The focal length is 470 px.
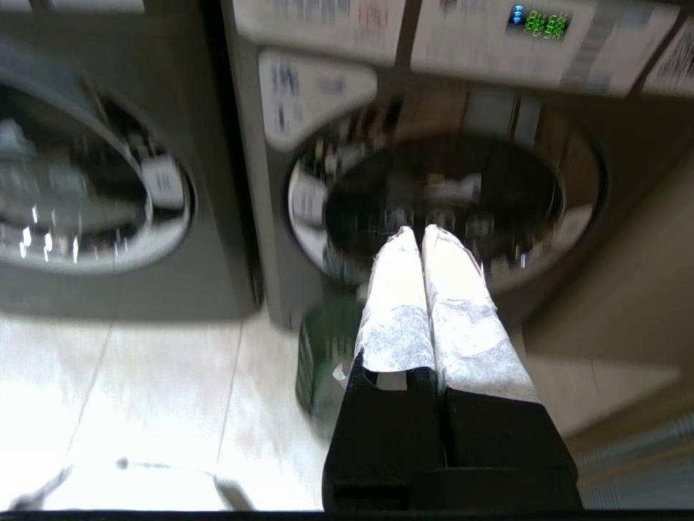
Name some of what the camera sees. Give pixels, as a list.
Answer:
- basket (325,354)

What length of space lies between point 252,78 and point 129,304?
0.754m

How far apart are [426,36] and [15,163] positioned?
674mm

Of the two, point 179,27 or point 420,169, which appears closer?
point 179,27

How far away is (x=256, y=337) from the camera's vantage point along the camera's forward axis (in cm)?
125.4

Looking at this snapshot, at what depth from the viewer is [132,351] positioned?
3.986ft

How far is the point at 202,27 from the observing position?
1.961ft

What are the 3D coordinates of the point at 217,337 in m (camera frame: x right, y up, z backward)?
(-0.334, -0.199, -1.245)

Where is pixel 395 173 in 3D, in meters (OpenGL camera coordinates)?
(0.076, 0.136, -0.728)

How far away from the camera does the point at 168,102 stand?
0.667 m

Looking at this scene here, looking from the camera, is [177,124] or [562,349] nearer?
[177,124]

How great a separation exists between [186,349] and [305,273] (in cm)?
44.7

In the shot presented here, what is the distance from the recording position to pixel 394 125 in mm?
642

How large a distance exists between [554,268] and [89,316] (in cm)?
110.1

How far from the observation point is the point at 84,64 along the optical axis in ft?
2.009

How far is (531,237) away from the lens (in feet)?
2.772

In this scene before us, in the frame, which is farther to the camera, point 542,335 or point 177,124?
point 542,335

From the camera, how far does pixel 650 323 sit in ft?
3.437
